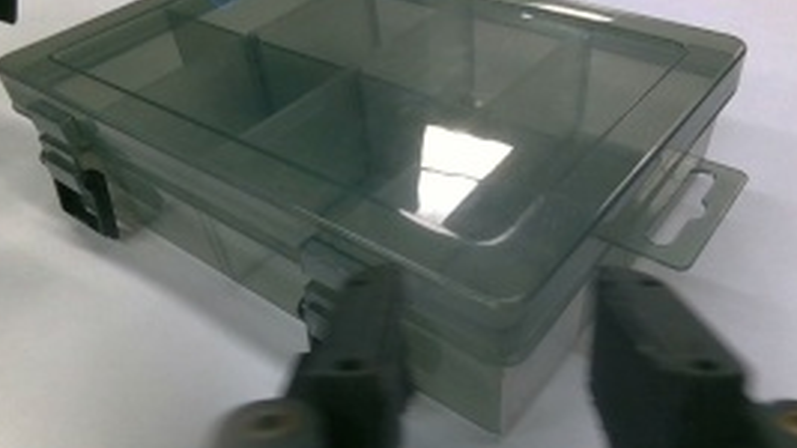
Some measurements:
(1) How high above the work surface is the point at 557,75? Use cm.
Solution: 4.0 cm
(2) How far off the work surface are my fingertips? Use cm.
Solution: 5.2 cm
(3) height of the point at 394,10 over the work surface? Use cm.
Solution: 3.5 cm
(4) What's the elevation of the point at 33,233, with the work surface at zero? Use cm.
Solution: 0.0 cm
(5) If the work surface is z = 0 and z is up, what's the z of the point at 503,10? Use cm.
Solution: 4.1 cm
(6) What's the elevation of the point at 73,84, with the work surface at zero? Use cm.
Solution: 4.7 cm
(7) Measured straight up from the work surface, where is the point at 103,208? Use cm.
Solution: 1.6 cm
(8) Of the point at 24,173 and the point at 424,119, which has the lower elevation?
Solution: the point at 24,173
